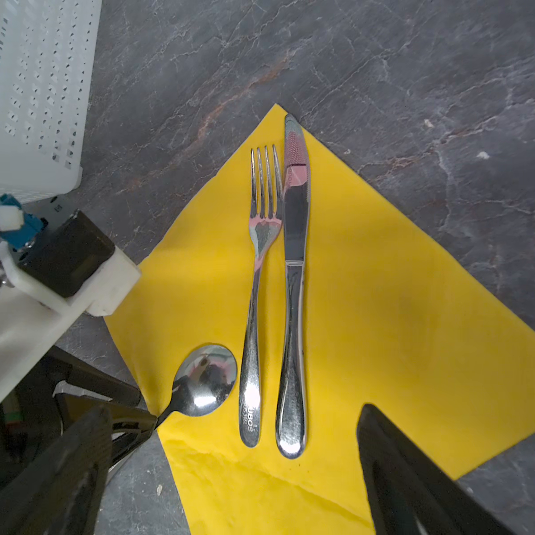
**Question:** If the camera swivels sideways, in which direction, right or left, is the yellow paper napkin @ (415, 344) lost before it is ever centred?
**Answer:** left

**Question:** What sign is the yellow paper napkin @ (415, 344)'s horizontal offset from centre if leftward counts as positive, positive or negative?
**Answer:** negative

